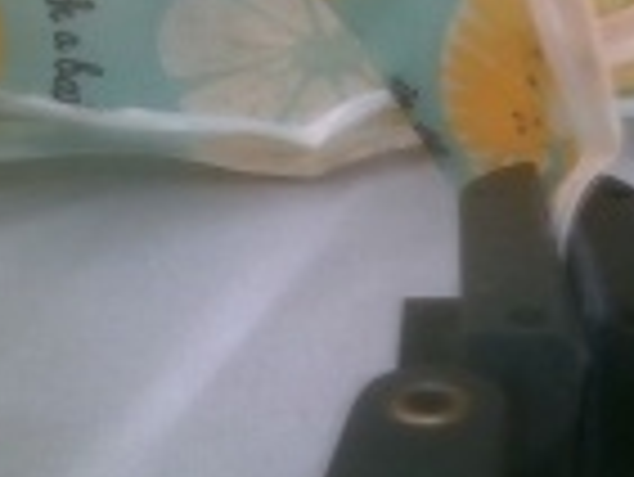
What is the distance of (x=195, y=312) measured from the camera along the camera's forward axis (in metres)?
0.12

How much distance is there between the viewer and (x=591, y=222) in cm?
9.2

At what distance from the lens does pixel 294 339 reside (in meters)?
0.12

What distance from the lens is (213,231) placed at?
4.94 inches

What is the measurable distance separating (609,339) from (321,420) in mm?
45

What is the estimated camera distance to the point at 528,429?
7.6 centimetres

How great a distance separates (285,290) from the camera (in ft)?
0.40

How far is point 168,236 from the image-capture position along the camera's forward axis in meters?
0.12

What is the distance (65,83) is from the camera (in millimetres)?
123

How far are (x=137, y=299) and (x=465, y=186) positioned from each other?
43mm

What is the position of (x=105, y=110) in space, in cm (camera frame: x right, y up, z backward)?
(-2.5, 1.6, -12.4)

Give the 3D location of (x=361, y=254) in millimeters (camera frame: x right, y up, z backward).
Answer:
(6, -2, -122)

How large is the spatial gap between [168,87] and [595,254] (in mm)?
59

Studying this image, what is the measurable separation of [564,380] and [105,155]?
0.231 feet

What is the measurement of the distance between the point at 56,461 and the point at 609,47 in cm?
8.5

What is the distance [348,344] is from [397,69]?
0.107 ft

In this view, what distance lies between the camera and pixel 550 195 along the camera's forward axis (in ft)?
0.33

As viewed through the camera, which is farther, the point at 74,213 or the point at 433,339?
the point at 74,213

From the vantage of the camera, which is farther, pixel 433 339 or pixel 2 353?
pixel 2 353

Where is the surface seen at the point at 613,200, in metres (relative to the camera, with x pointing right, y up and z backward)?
(0.030, 0.004, -0.096)
